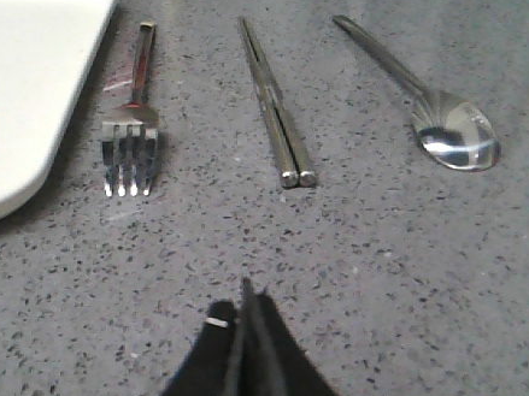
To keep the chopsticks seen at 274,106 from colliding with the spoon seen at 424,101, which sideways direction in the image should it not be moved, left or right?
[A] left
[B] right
B

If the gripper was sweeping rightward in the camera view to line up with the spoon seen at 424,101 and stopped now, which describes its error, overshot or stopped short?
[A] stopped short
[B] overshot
A

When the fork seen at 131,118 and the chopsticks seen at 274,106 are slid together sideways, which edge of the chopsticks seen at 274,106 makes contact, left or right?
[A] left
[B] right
A

